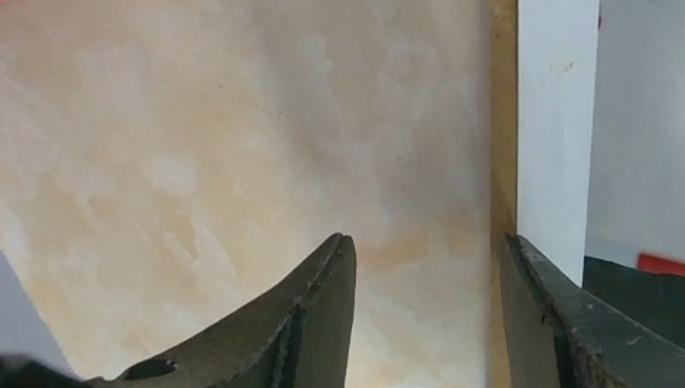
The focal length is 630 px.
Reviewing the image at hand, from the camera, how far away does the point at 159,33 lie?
0.561 ft

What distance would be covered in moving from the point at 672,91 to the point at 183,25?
0.120 meters

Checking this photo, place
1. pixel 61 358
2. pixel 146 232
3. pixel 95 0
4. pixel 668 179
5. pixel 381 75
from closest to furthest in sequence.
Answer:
pixel 668 179
pixel 381 75
pixel 95 0
pixel 146 232
pixel 61 358

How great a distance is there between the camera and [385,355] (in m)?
0.182

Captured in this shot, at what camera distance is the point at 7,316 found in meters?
0.260

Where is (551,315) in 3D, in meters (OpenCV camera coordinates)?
(0.032, 0.019, 0.093)

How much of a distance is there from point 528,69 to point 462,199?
0.123 feet

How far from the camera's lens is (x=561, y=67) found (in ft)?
0.410

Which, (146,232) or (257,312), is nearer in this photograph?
(257,312)

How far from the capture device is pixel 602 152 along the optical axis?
13.0 cm

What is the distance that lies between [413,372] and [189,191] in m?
0.083

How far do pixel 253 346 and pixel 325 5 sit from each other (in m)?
0.090

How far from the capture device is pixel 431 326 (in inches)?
6.73

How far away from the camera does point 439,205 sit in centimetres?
15.5

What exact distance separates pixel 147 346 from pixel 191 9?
12.0 centimetres

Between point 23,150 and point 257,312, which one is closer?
point 257,312

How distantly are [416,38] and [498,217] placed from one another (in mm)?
47

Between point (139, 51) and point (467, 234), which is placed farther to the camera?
point (139, 51)

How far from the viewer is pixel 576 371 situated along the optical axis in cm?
7.4

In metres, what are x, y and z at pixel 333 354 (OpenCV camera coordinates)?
(-0.001, 0.029, 0.116)

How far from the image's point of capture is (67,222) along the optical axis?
0.712 ft

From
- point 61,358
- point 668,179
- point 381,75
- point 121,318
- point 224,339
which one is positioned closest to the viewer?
point 224,339

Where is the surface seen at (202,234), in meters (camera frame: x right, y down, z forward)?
(-0.041, 0.012, 0.193)
